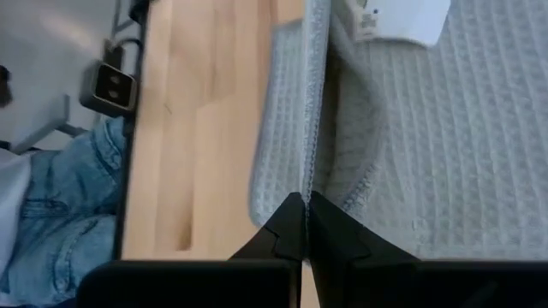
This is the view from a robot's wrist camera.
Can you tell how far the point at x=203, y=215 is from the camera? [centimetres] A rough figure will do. 24
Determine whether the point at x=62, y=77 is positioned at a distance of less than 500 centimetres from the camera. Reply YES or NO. YES
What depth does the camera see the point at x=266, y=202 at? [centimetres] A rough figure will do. 21
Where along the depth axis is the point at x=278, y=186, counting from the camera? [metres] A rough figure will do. 0.21
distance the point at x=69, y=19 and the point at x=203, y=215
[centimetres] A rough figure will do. 322
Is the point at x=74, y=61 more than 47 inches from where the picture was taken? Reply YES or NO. YES
